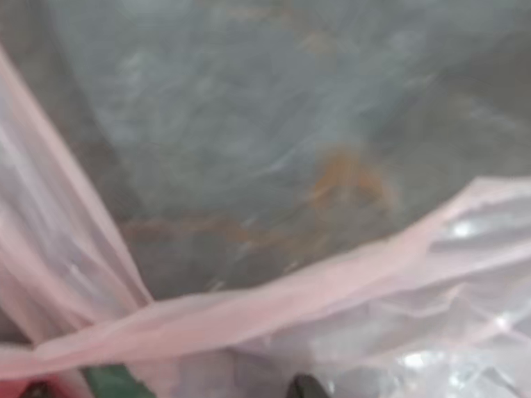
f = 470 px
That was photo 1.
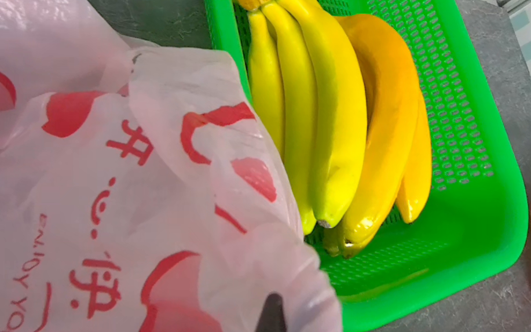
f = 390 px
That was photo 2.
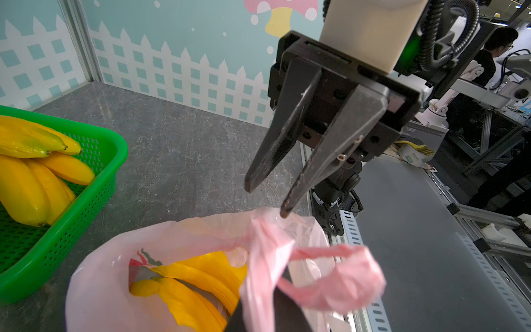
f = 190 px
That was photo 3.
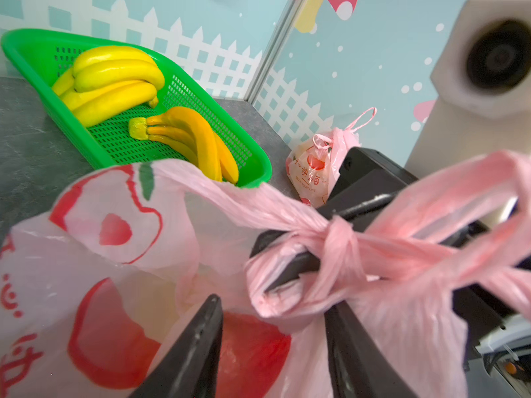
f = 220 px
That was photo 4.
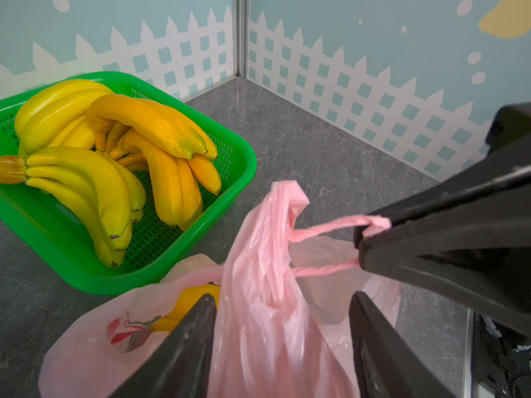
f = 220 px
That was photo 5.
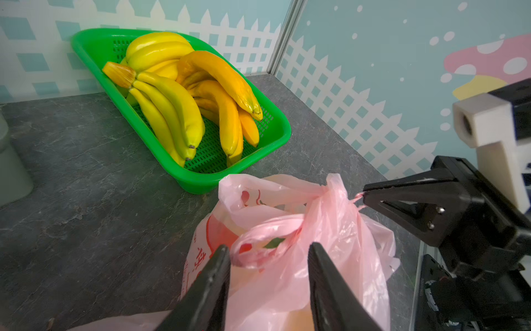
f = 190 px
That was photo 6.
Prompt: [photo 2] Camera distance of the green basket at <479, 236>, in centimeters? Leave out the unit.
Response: 33.1

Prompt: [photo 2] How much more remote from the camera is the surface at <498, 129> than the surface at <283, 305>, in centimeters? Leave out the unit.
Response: 25.8

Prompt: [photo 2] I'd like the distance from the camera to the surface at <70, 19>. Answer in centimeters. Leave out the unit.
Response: 19.3

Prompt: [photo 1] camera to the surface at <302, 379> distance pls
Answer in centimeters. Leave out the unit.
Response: 9.7

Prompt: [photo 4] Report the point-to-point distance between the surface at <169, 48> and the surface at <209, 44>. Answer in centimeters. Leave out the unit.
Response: 11.4

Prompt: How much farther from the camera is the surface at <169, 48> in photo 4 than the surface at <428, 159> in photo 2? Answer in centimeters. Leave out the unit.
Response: 23.6

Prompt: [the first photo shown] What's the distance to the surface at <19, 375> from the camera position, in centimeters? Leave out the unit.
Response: 8.0

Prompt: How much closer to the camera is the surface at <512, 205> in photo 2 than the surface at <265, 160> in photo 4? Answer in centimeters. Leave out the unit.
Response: 10.5

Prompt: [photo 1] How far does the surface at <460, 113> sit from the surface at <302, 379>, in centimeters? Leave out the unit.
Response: 5.8

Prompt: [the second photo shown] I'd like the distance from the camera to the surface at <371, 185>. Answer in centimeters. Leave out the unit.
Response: 27.6

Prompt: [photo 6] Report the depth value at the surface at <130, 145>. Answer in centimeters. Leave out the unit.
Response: 33.5

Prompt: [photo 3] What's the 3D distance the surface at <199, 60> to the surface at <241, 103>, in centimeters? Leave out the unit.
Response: 18.2

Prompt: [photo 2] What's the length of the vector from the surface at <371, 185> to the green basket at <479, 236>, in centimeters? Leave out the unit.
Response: 12.9

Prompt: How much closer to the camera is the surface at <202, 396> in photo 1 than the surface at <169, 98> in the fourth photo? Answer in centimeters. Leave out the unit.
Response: 41.7

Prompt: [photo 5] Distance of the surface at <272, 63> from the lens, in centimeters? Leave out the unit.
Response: 66.2

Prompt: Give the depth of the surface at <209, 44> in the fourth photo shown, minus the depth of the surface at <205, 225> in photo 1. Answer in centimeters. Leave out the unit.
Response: 52.5

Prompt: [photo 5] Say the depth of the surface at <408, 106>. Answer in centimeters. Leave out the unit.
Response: 50.0

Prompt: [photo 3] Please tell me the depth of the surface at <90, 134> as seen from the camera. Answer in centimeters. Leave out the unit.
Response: 33.3

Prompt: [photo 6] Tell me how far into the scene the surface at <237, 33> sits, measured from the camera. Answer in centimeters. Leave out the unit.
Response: 57.9

